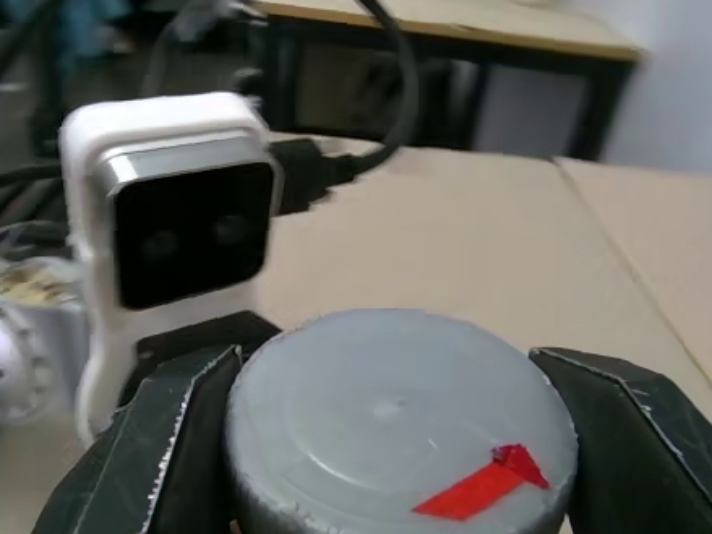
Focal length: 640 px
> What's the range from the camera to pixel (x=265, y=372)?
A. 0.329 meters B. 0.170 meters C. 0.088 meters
C.
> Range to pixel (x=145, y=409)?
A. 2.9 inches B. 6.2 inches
A.
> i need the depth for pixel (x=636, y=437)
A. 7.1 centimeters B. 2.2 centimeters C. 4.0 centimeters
A.
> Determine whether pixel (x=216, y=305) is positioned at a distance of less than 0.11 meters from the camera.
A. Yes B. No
B.
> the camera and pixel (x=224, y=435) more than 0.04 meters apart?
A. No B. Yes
B.
